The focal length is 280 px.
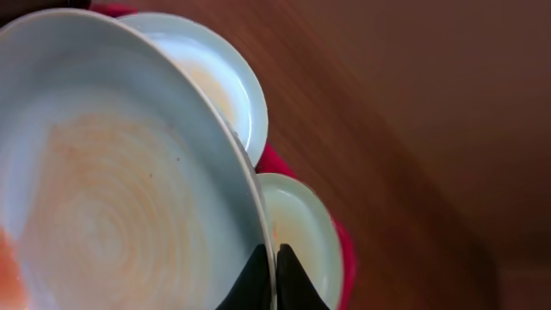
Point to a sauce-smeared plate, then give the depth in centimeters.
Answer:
(113,198), 13.3 centimeters

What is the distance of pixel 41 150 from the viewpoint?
13.8 cm

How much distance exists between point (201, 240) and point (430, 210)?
0.59 metres

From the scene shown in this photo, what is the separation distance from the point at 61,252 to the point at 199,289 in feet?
0.28

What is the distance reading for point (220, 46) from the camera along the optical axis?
0.987ft

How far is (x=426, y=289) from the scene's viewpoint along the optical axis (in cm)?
48.7

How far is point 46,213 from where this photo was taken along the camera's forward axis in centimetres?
14.7

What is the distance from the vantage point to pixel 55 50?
0.11 metres

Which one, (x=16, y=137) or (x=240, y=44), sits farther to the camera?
(x=240, y=44)

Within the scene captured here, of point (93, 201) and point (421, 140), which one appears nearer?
point (93, 201)

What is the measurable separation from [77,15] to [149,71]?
0.03 metres

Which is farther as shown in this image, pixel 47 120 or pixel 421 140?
pixel 421 140

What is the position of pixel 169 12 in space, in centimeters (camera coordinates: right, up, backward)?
(-12.0, 16.3, -32.0)

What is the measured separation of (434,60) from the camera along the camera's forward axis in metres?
0.44

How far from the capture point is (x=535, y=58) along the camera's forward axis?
1.248 feet

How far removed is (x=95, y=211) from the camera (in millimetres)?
139

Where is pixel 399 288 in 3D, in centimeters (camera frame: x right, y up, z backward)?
(19.9, -21.3, -43.8)

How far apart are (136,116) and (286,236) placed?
24.4 cm
